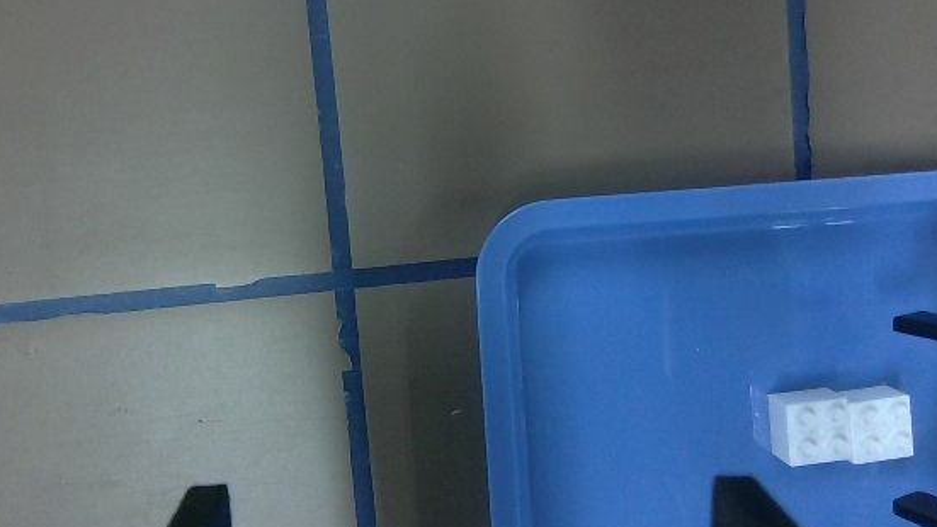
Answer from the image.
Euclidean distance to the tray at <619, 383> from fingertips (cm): 27
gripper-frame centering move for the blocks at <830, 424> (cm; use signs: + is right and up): [20, -7]
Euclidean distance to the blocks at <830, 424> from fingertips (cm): 31
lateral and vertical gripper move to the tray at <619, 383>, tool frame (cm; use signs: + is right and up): [10, -6]
